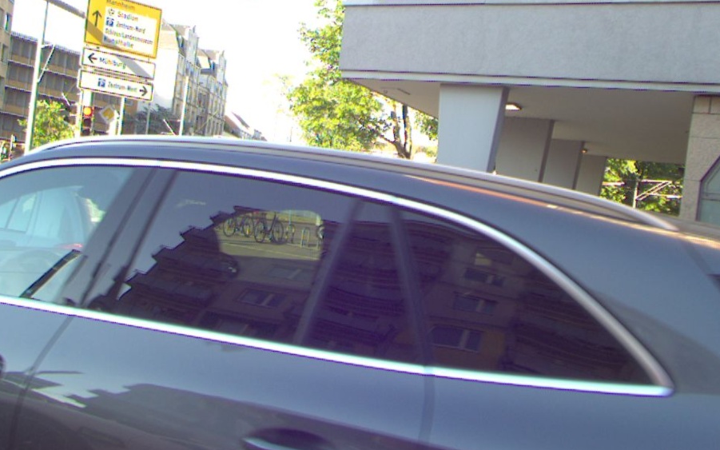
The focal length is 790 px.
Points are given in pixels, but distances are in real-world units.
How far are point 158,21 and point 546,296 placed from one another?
808 inches

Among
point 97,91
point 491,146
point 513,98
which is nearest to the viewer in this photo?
point 491,146

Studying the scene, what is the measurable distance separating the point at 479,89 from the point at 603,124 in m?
4.61

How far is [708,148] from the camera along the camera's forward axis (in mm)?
13820

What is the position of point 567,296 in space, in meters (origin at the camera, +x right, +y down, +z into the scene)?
(0.42, 0.14, 1.66)

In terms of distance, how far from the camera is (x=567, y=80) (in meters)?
14.5

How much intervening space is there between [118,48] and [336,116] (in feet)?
33.4

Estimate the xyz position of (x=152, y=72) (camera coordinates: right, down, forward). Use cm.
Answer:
(-559, -394, 2073)

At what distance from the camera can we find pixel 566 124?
63.7 ft

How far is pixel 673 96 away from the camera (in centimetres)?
1422

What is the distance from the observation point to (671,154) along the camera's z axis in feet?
76.3

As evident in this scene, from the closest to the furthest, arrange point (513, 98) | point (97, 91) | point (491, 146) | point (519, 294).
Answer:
point (519, 294) < point (491, 146) < point (513, 98) < point (97, 91)

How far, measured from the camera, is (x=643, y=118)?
56.3 ft

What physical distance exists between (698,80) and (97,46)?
45.6 feet

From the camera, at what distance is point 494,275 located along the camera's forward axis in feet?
5.98

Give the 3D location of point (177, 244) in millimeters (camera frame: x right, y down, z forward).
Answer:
(-507, 54, 2154)

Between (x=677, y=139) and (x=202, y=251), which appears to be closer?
(x=202, y=251)

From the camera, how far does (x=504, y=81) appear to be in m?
15.0

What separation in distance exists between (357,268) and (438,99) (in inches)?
641

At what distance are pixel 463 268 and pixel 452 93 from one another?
14.3 m

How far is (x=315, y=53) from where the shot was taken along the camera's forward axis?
3109 centimetres

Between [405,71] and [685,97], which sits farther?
[405,71]

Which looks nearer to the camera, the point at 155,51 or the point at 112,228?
the point at 112,228
